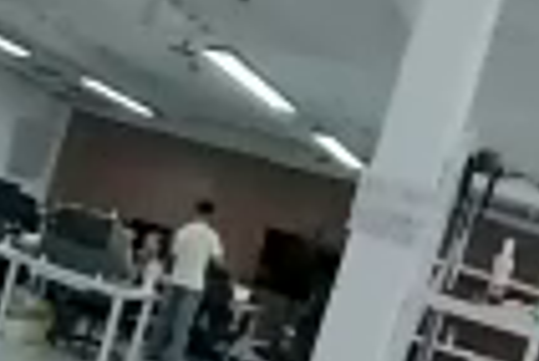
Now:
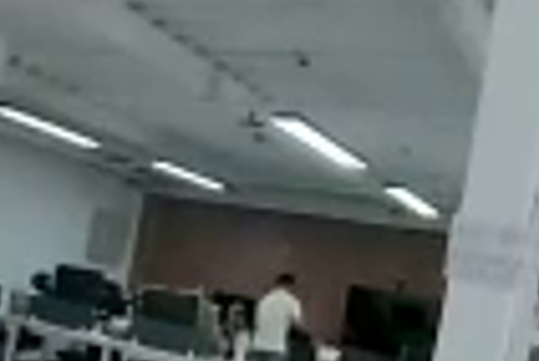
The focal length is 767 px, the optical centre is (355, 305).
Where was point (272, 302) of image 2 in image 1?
[189, 235]
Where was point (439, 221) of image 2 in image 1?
[358, 173]
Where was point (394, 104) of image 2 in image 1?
[329, 51]
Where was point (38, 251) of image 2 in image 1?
out of view
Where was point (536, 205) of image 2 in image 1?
[446, 170]
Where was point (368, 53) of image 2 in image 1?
out of view
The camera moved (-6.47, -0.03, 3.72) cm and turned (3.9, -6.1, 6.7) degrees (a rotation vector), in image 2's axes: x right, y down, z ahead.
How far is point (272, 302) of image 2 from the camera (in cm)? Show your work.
In image 1: (189, 235)
Lens distortion: small
Corrected for the turn = (189, 235) rotated by (-3.9, 6.1, -6.7) degrees = (269, 303)
Shift in x = 269 − 272 = -3 px, too small to triangulate
Depth by eye ≈ 520.7 cm
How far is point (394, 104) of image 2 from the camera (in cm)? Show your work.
In image 1: (329, 51)
Lens distortion: too large to triangulate
Depth by eye ≈ 463.2 cm
